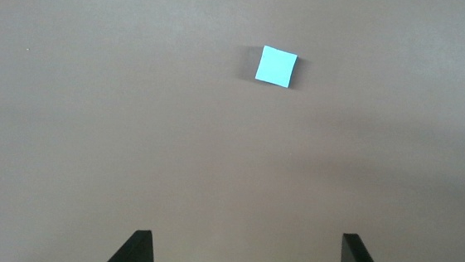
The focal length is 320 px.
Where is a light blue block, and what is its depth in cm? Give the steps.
Pixel: (277, 64)
Endpoints: (271, 83), (280, 50)
Apparent size = sqrt((280 - 271)**2 + (83 - 50)**2) = 34 px
True size ~ 5.8 cm
Depth = focal length * true size / apparent size = 320 * 5.8 / 34 = 54.6 cm
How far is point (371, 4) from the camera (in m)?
0.592
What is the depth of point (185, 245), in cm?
70.3
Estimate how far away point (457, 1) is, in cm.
58.8
